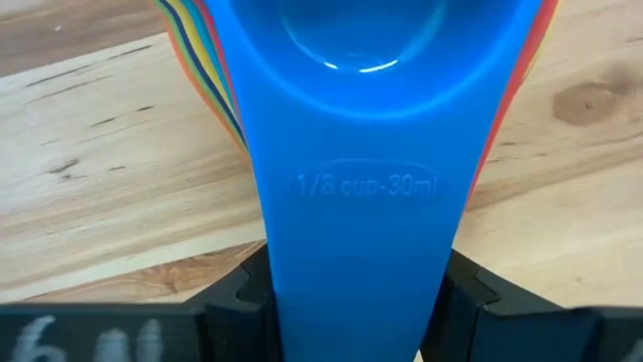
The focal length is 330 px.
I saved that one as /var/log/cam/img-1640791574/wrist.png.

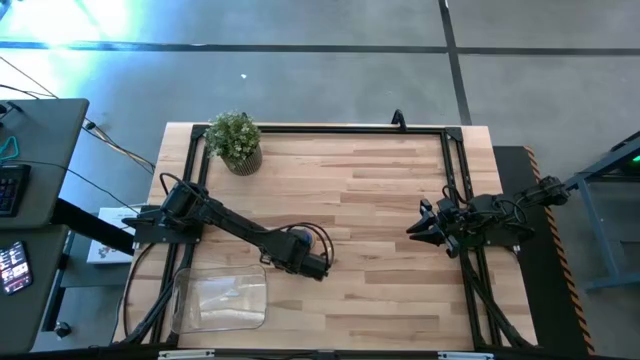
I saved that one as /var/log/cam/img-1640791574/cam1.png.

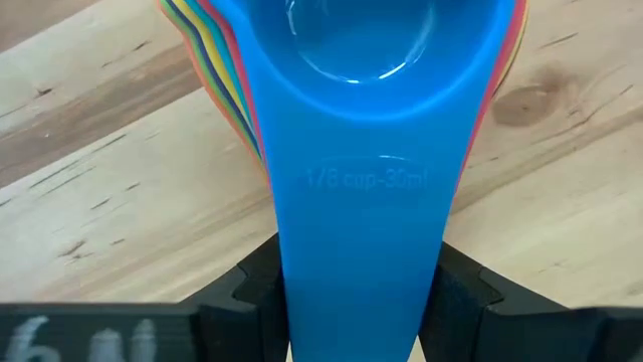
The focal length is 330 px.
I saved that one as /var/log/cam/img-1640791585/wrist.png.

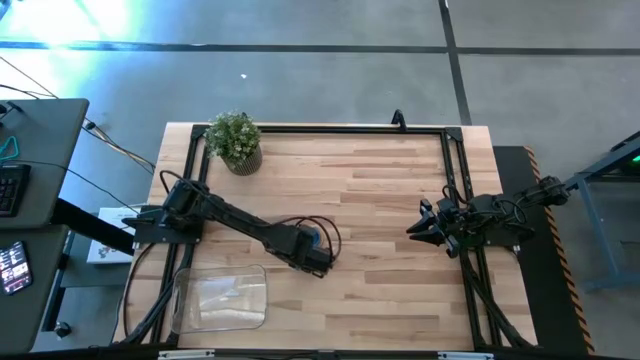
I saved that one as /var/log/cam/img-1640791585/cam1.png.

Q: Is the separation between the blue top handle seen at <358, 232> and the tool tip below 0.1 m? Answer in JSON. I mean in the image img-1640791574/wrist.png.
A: {"value": true}
